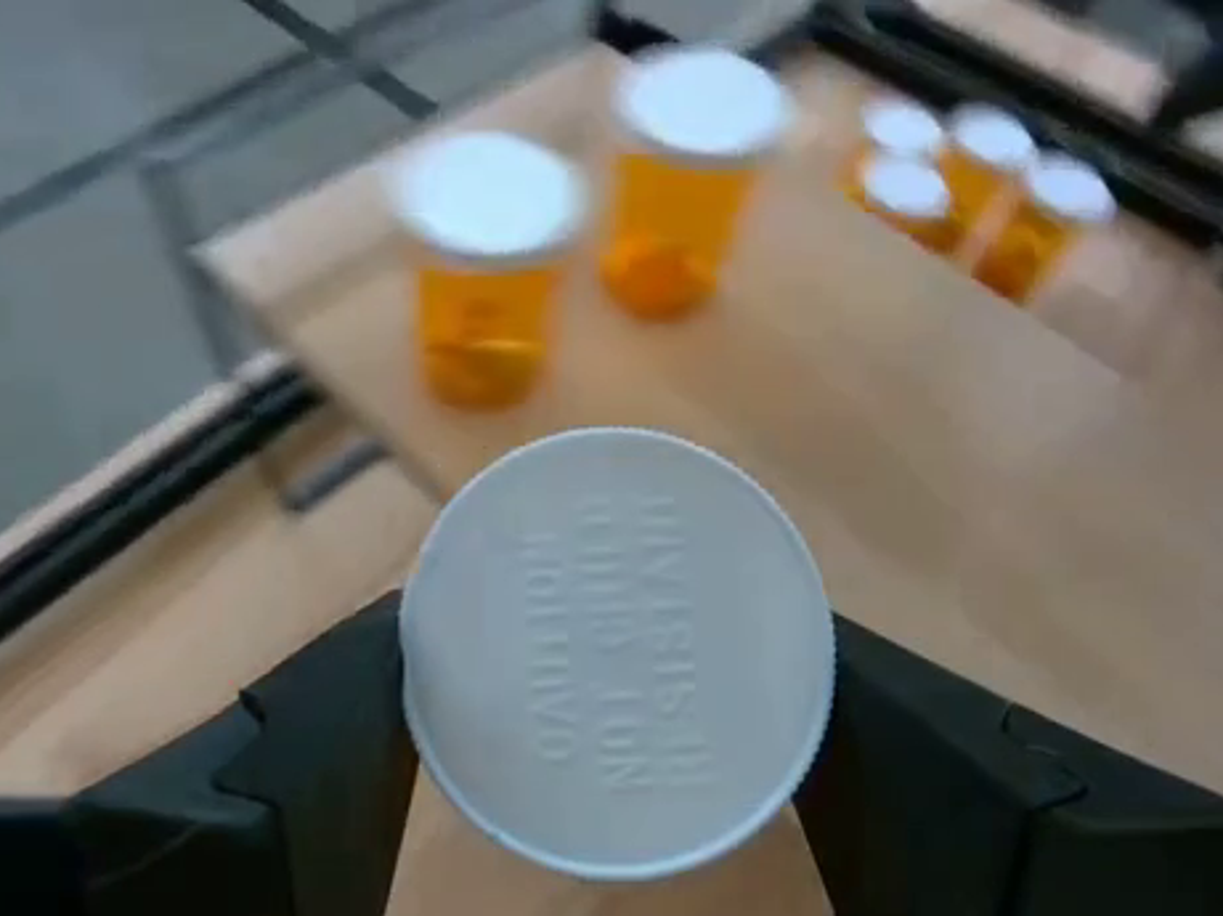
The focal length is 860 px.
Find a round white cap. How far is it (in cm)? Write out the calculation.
Location: (486, 189)
Edge pixels: (393, 197), (584, 197)
Span in the image = 584 - 393 = 191 px
Real span ~ 4.6 cm
Depth = focal length * real span / span in the image = 860 * 4.6 / 191 = 20.7 cm
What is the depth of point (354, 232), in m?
0.286
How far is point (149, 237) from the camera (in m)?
1.598
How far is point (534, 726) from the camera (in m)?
0.086
